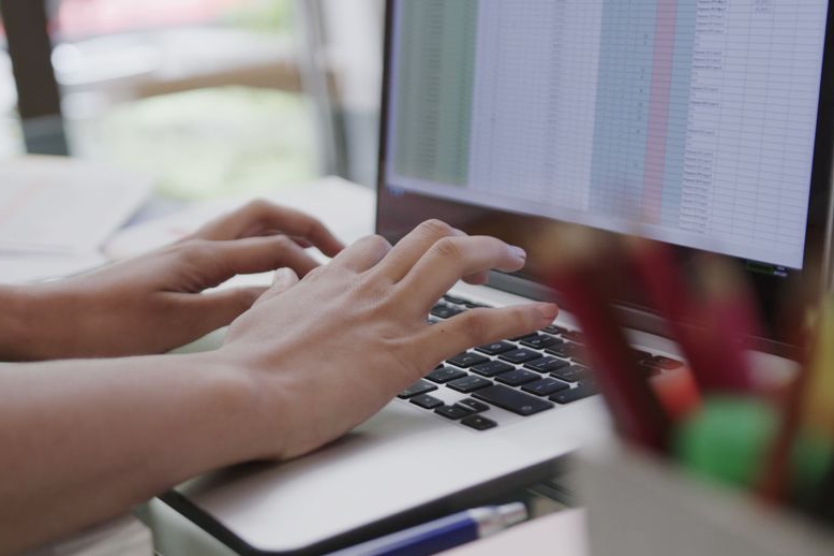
From the image, estimate how long the keyboard key at (512, 399) really is.
Answer:
40 millimeters
How far away from the viewer does the laptop keyboard at (511, 375) sit?
Answer:
895 millimeters
